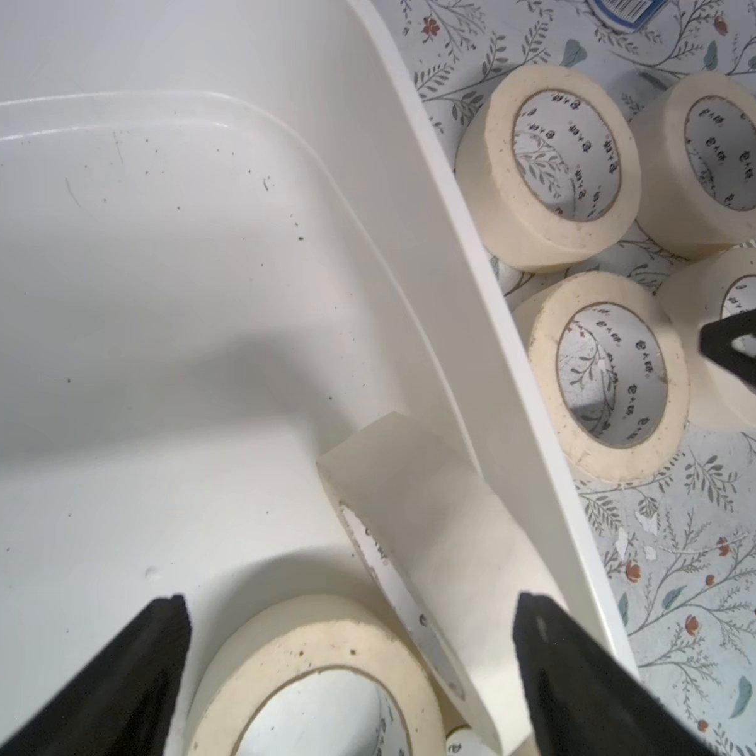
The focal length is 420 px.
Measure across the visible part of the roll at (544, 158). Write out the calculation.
Physical span ≈ 11.2 cm
Edge pixels: (508, 75), (587, 257)
Span in the image = √((587 - 508)² + (257 - 75)²) = 198 px
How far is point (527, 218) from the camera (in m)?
0.243
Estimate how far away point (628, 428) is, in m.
0.259
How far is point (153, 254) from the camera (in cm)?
21.8
